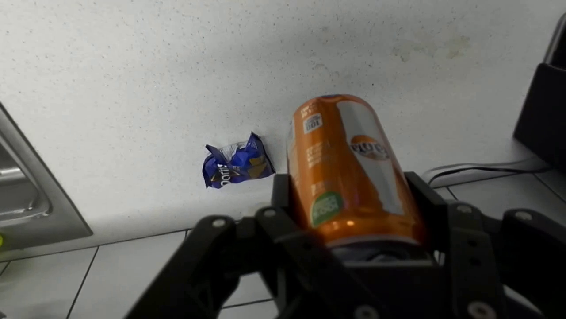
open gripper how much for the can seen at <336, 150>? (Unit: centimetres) around 5.0 centimetres
